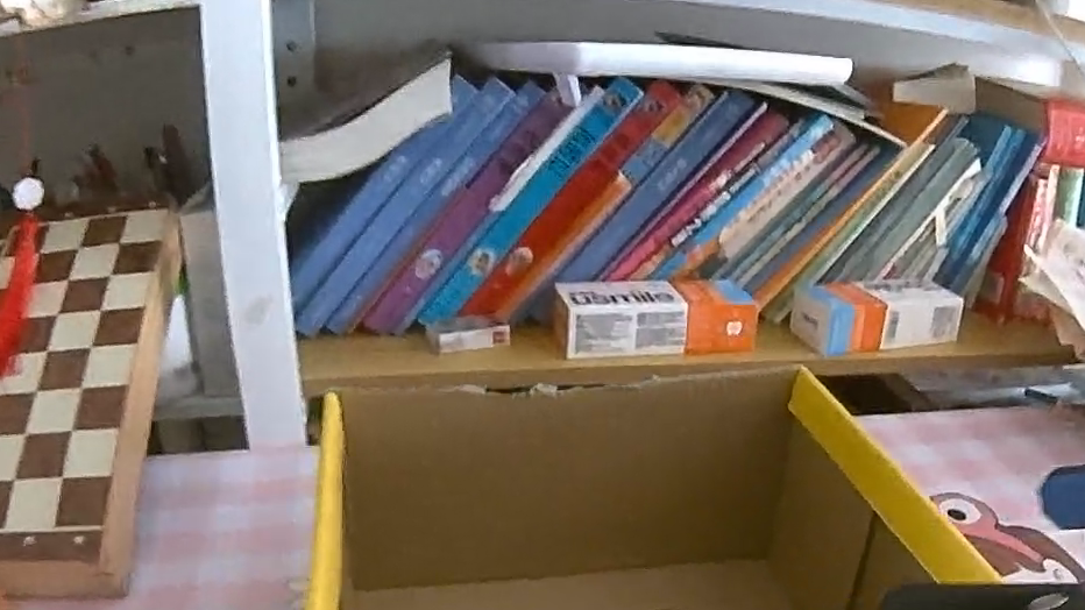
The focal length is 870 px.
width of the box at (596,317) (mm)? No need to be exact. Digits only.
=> 55
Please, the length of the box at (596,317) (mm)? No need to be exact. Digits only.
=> 153
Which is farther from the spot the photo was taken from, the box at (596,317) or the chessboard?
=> box
